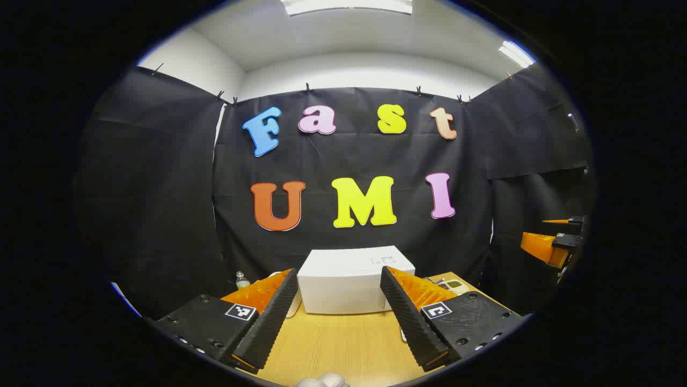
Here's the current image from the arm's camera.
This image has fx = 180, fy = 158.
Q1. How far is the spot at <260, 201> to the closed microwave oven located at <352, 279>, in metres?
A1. 0.638 meters

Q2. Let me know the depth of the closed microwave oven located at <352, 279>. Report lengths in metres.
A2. 0.475 meters

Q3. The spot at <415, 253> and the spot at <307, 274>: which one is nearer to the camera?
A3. The spot at <307, 274>

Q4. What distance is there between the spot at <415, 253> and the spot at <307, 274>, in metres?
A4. 0.636 meters

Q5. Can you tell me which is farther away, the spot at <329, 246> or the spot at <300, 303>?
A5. The spot at <329, 246>

